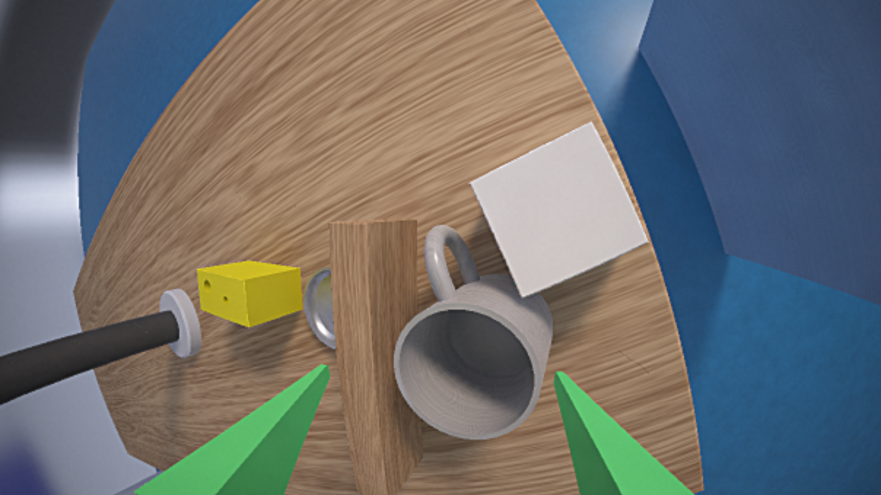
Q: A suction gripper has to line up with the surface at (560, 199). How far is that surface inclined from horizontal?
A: 0°
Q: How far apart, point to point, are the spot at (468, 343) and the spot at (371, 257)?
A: 0.093 metres
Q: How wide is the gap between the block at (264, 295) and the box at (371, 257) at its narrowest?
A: 0.084 metres
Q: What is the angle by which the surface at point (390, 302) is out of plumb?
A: 0°
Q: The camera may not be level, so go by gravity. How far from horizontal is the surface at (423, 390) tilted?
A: 90°
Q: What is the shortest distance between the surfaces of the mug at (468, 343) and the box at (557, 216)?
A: 0.005 metres
